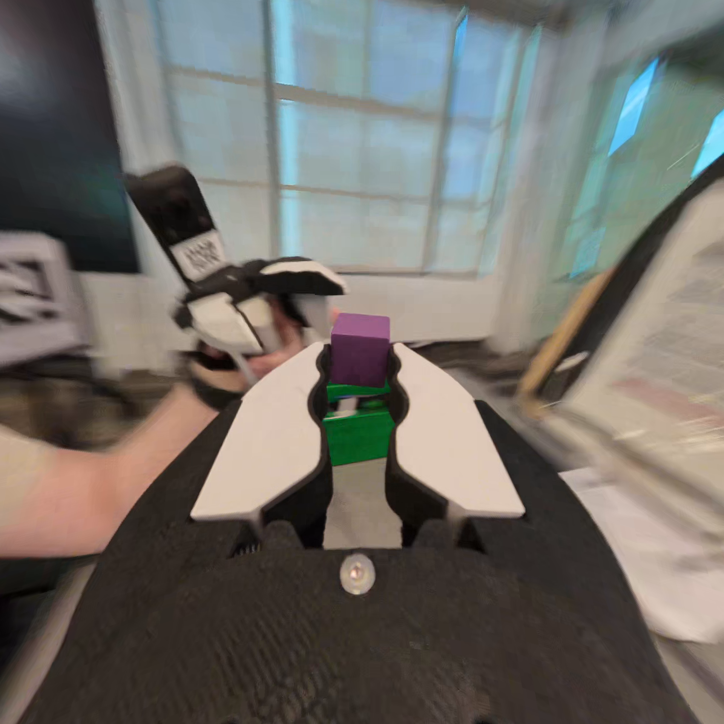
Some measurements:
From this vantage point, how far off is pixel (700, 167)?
Around 3.55 m.
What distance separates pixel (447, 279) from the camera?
3.26 m.
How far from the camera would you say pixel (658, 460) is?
Depth: 0.32 m.
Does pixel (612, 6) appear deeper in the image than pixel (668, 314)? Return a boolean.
true
